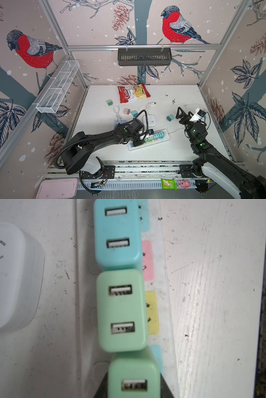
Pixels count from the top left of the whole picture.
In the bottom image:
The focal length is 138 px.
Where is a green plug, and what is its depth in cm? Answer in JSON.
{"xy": [134, 384], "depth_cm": 6.5}
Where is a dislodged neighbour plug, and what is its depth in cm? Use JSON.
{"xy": [121, 310], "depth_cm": 7.0}
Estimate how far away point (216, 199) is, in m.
0.155
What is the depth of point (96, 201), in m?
0.079
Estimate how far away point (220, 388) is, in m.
0.134
